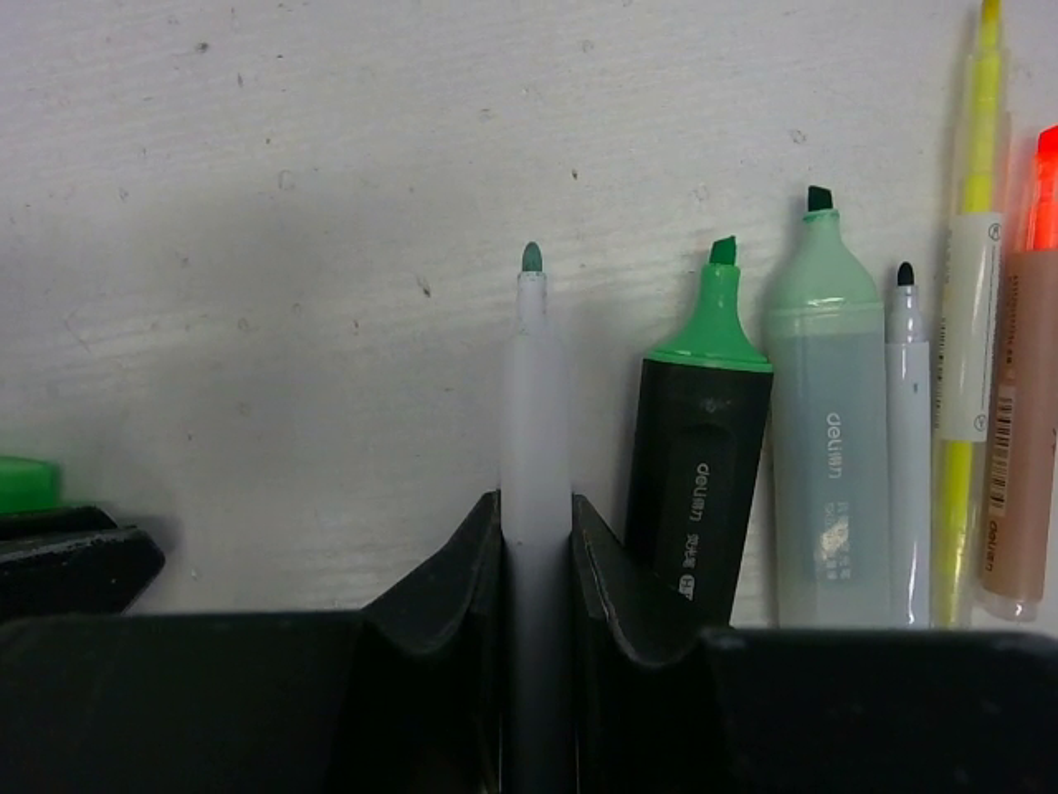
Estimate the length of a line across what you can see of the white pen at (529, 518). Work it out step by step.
Real size ~ 1.2 cm
Edges: (501, 518), (571, 518)
Apparent size = 571 - 501 = 70 px
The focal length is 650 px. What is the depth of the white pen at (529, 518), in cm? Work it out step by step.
Distance = focal length * real size / apparent size = 650 * 1.2 / 70 = 11.1 cm
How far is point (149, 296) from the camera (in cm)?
15.1
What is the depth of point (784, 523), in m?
0.142
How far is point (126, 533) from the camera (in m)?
0.143
